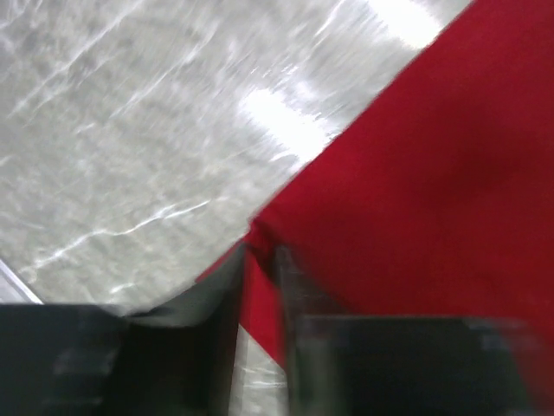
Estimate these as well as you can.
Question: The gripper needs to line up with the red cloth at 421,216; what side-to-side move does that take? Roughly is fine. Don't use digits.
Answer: Right by seven centimetres.

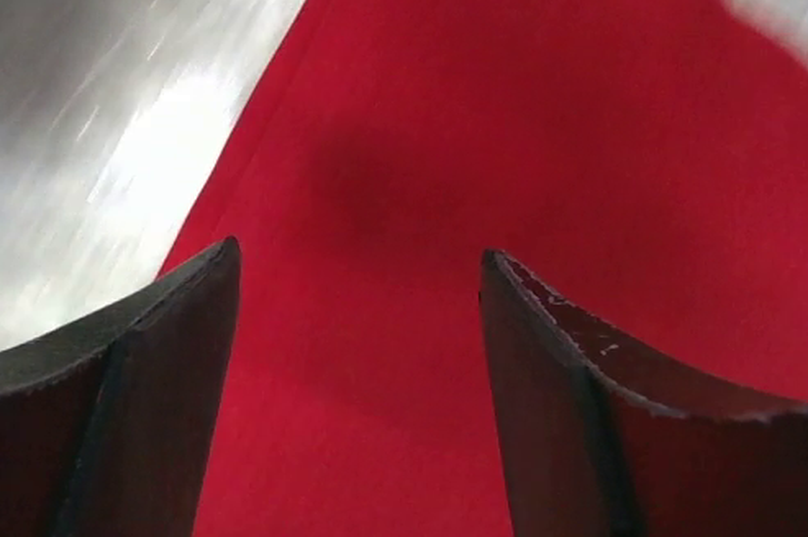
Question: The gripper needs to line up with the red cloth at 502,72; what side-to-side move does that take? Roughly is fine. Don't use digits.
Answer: Right by four centimetres.

